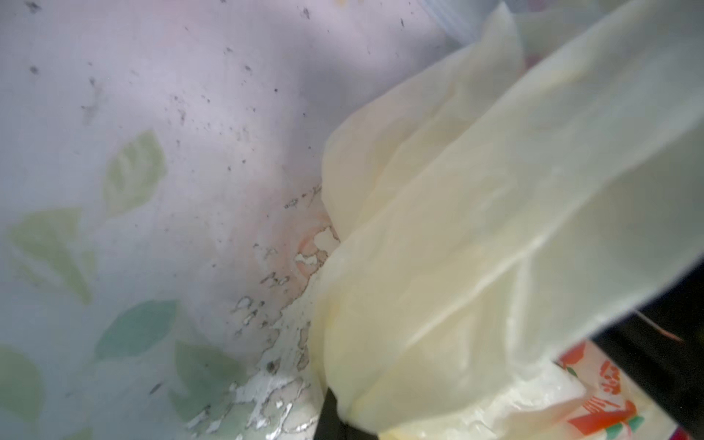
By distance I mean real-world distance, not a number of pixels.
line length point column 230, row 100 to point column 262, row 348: 102 millimeters
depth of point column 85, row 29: 87 millimeters
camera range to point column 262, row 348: 110 millimeters
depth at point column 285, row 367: 114 millimeters
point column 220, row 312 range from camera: 103 millimeters
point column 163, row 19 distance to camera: 97 millimeters
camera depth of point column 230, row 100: 106 millimeters
